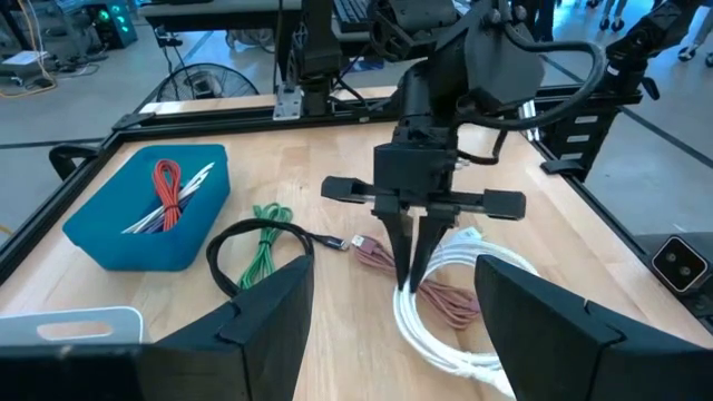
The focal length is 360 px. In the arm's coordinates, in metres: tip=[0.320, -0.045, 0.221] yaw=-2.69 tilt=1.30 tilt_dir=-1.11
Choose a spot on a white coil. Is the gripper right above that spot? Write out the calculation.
White coil: at (447, 328)
Where the gripper would land: below the image
Error right in the image ≈ 0.066 m
Error up in the image ≈ 0.131 m
Image right, in the arm's axes = (cos(yaw), sin(yaw)) = (cos(-2.69), sin(-2.69)) = (-0.900, -0.436)
Image up, in the arm's axes = (-sin(yaw), cos(yaw)) = (0.436, -0.900)
Move = error right × image right + error up × image up = 0.066 × (-0.900, -0.436) + 0.131 × (0.436, -0.900) = (-0.002, -0.147) m
Goal = tip + move = (0.320, -0.045) + (-0.002, -0.147) = (0.318, -0.192) m
Distance to move = √((-0.002)² + (-0.147)²) = 0.147 m
Lined up (within 0.02 m)? 0.147 ≥ 0.02, so no
